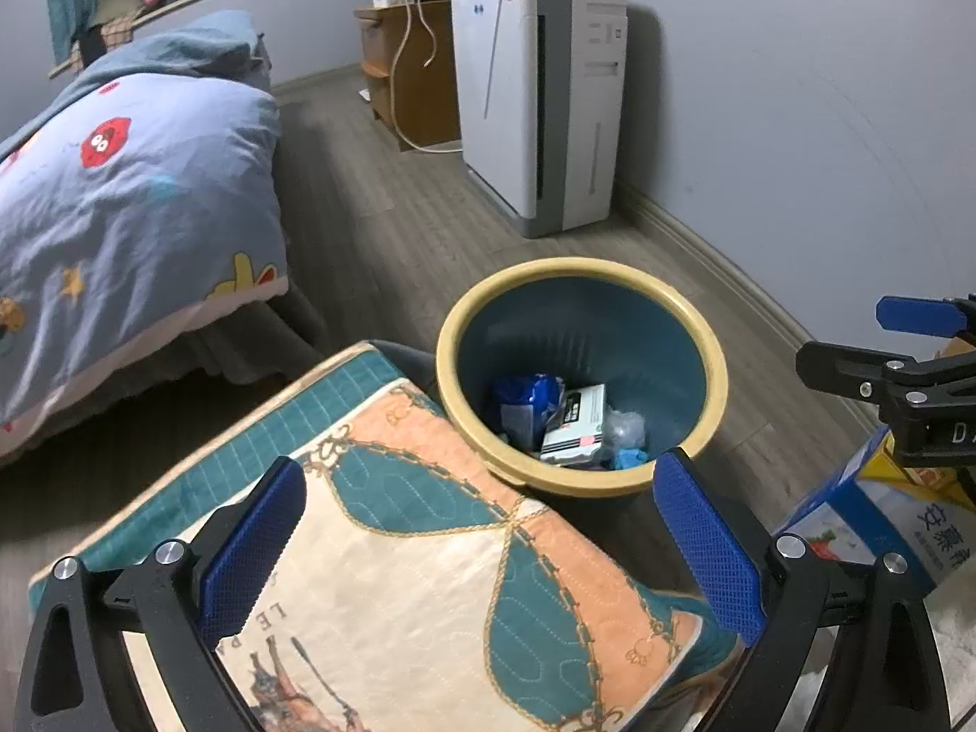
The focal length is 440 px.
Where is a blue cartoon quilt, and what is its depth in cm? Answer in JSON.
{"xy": [129, 225], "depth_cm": 33.1}
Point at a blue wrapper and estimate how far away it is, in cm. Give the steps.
Location: (525, 404)
Edge pixels: (495, 417), (557, 410)
Apparent size = √((557 − 495)² + (417 − 410)²) = 62 px
Real size ≈ 7.3 cm
Distance = focal length × real size ÷ apparent size = 440 × 7.3 ÷ 62 = 51.8 cm
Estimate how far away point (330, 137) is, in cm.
153.2
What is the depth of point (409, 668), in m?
0.23
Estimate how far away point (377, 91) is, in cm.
137.7
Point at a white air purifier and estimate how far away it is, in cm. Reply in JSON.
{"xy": [537, 27], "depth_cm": 61.9}
